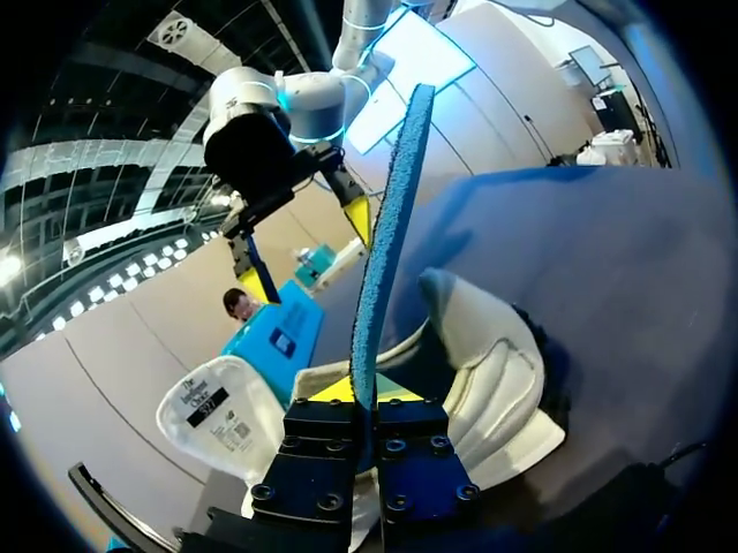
which one is more distant the spot at 476,171 or the spot at 444,206
(a) the spot at 476,171 (b) the spot at 444,206
Answer: (a) the spot at 476,171
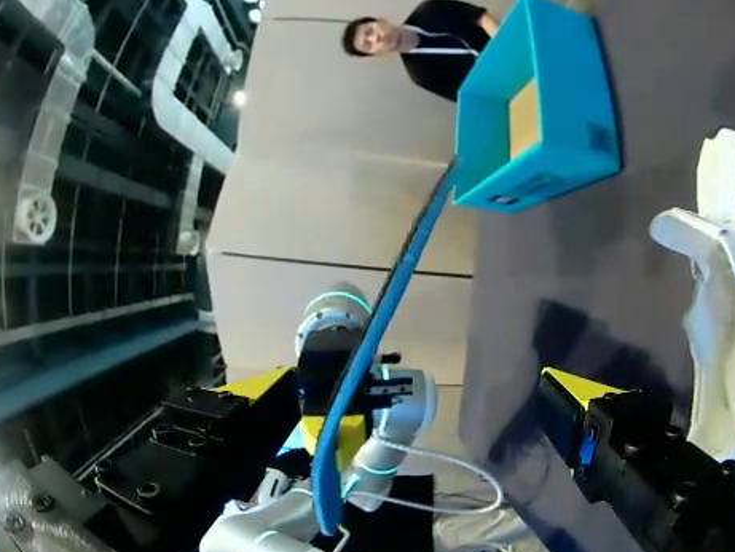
which one is more distant the spot at 619,195 or the spot at 257,350
(a) the spot at 257,350 (b) the spot at 619,195
Answer: (a) the spot at 257,350
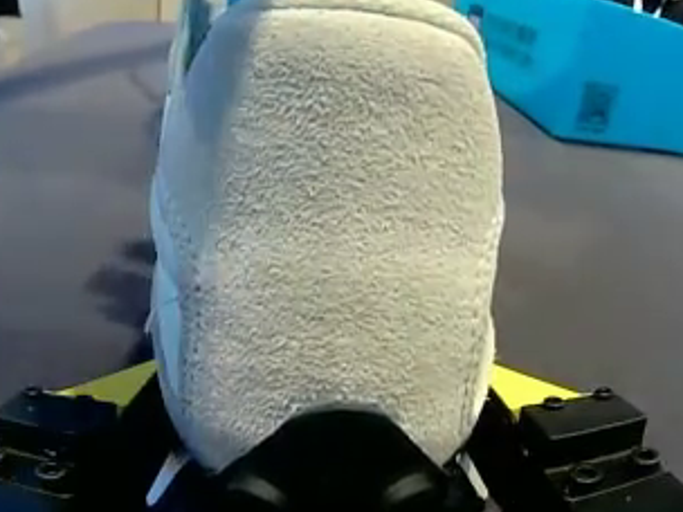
which one is more distant the spot at 634,14 or the spot at 187,153
(a) the spot at 187,153 (b) the spot at 634,14
Answer: (b) the spot at 634,14
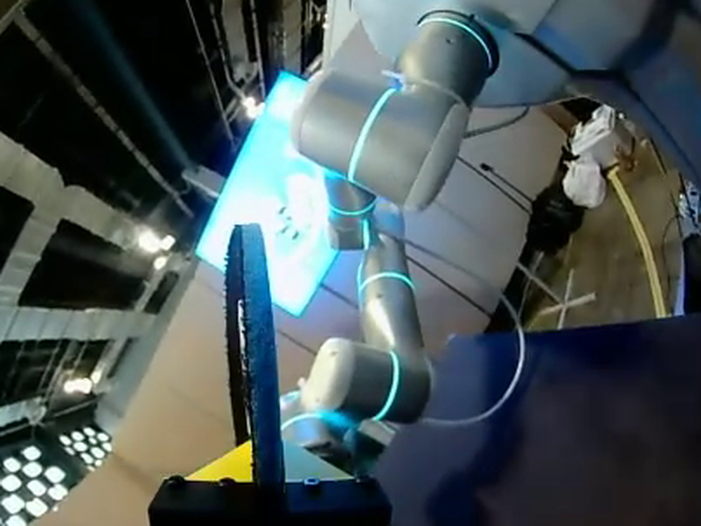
which one is more distant the spot at 416,114 or the spot at 166,337
(a) the spot at 416,114 (b) the spot at 166,337
Answer: (b) the spot at 166,337
